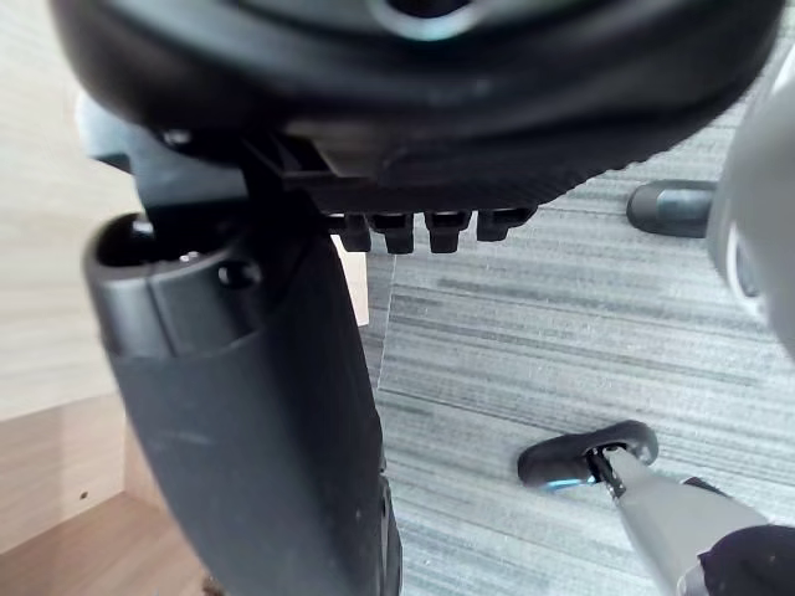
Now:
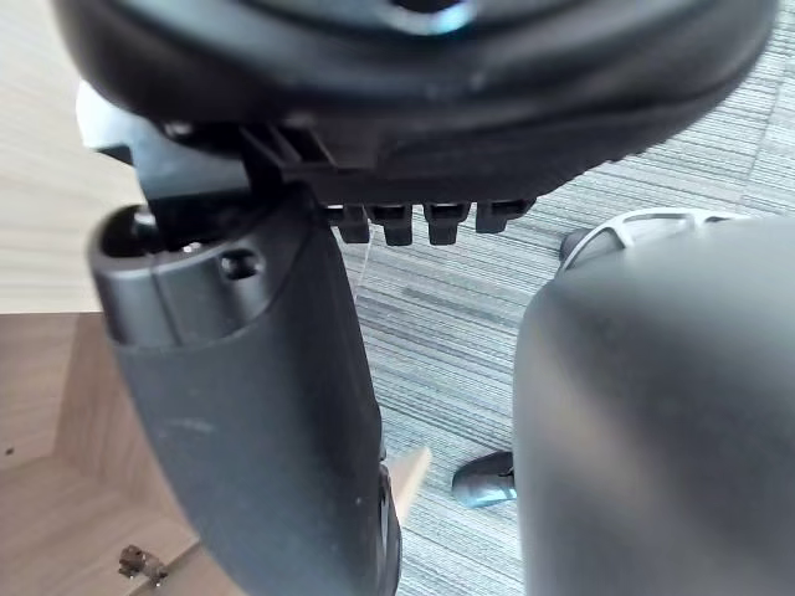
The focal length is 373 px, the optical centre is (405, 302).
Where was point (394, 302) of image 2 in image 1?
[430, 295]
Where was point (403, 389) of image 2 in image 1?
[452, 382]
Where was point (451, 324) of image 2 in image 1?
[493, 309]
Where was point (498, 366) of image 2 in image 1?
[549, 345]
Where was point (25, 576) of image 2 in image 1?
out of view
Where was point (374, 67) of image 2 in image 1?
on the gripper
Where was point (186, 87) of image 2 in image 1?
on the gripper
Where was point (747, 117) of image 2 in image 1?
hidden
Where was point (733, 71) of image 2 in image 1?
on the gripper
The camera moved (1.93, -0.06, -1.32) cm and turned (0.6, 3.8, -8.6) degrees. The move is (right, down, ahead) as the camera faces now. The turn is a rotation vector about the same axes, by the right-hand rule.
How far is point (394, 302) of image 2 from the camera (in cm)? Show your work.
Same point in image 1: (430, 295)
Lens distortion: small
Corrected for the turn = (430, 295) rotated by (-0.6, -3.8, 8.6) degrees = (406, 301)
Shift in x = 406 - 394 = 12 px
Pixels from centre = 406 - 405 = 1 px
Depth = (focal length * move right - pixels from centre * move ahead) / shift = (373 * 1.93 - 1 * (-1.32)) / 12 = (719.89 - (-1.32)) / 12 = 721.21 / 12 = 60.1 cm
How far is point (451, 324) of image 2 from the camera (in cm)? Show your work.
Same point in image 1: (493, 309)
Lens distortion: small
Corrected for the turn = (493, 309) rotated by (-0.6, -3.8, 8.6) degrees = (465, 324)
Shift in x = 465 - 451 = 14 px
Pixels from centre = 465 - 405 = 60 px
Depth = (focal length * move right - pixels from centre * move ahead) / shift = (373 * 1.93 - 60 * (-1.32)) / 14 = (719.89 - (-79.2)) / 14 = 799.09 / 14 = 57.1 cm
